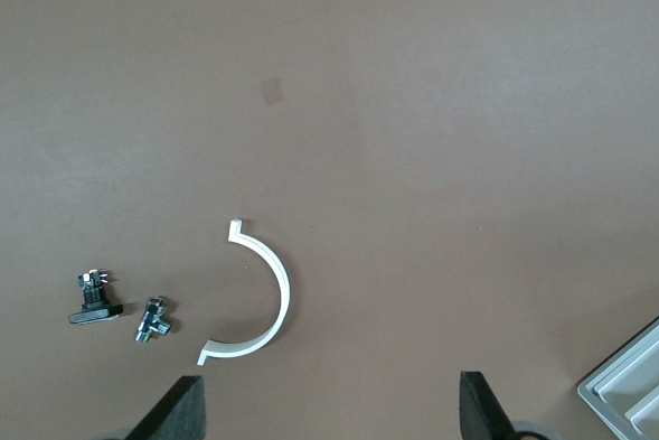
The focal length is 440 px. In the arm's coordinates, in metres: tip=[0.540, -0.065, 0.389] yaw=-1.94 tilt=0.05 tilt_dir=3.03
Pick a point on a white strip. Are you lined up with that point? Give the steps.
White strip: pixel (217, 349)
Where the gripper would land: (349, 227)
Offset right in the picture ~ -0.173 m
Offset up in the picture ~ -0.154 m
Picture right, in the arm's axes = (cos(yaw), sin(yaw)) = (cos(-1.94), sin(-1.94)) = (-0.361, -0.933)
Picture up, in the arm's axes = (-sin(yaw), cos(yaw)) = (0.933, -0.361)
Move = offset right * picture right + offset up * picture up = -0.173 * (-0.361, -0.933) + (-0.154) * (0.933, -0.361) = (-0.081, 0.217) m
New position = tip + move = (0.540, -0.065) + (-0.081, 0.217) = (0.459, 0.152) m
Distance to move = sqrt((-0.081)**2 + 0.217**2) = 0.232 m
Lined up (within 0.02 m)? 0.232 >= 0.02, so no
